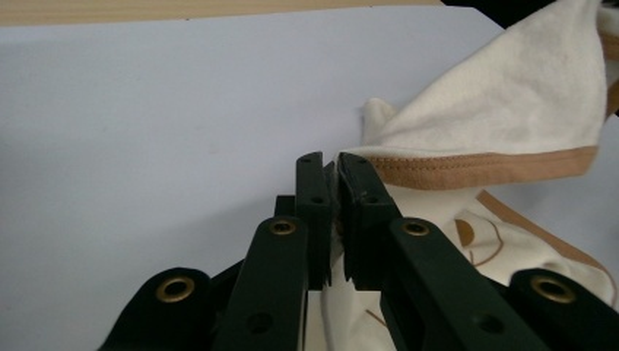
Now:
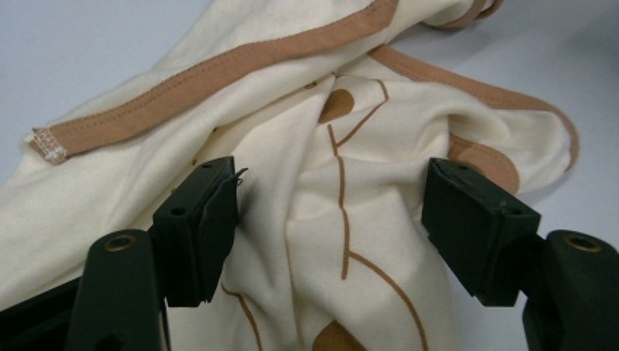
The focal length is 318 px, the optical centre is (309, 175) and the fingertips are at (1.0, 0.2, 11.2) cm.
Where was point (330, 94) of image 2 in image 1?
[456, 222]
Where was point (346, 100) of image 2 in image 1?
[466, 229]
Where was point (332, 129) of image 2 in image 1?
[472, 255]
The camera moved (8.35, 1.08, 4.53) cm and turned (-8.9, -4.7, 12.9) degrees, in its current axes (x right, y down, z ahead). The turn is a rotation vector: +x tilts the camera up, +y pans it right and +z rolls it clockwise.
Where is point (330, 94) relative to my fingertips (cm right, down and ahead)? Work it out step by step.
In image 1: (456, 222)
Lens distortion: small
Corrected for the turn = (456, 222) rotated by (8.9, 4.7, -12.9) degrees = (490, 135)
Parallax in x = 490 - 330 = 160 px
Pixels from centre = 490 - 309 = 181 px
Depth = (focal length × move right - pixels from centre × move ahead) / parallax = (318 × 8.35 - 181 × 4.53) / 160 = (2655.3 - 819.93) / 160 = 1835.37 / 160 = 11.5 cm
Right of the camera = (x - centre x) × depth / focal length = (330 - 309) × 11.5 / 318 = 0.8 cm
Down from the camera = (y - centre y) × depth / focal length = (94 - 175) × 11.5 / 318 = -2.9 cm
From the fingertips = (right, down, depth) - fingertips = (0.8, -2.9, 11.5) - (1.0, 0.2, 11.2) = (-0.2, -3.1, 0.3) cm
Between the fingers? no
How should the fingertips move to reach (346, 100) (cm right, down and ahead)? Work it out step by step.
In image 1: (466, 229)
Lens distortion: small
Corrected for the turn = (466, 229) rotated by (8.9, 4.7, -12.9) degrees = (502, 140)
Parallax in x = 502 - 346 = 156 px
Pixels from centre = 502 - 309 = 193 px
Depth = (focal length × move right - pixels from centre × move ahead) / parallax = (318 × 8.35 - 193 × 4.53) / 156 = (2655.3 - 874.29) / 156 = 1781.01 / 156 = 11.4 cm
Right of the camera = (x - centre x) × depth / focal length = (346 - 309) × 11.4 / 318 = 1.3 cm
Down from the camera = (y - centre y) × depth / focal length = (100 - 175) × 11.4 / 318 = -2.7 cm
From the fingertips = (right, down, depth) - fingertips = (1.3, -2.7, 11.4) - (1.0, 0.2, 11.2) = (0.3, -2.9, 0.2) cm
Between the fingers? no
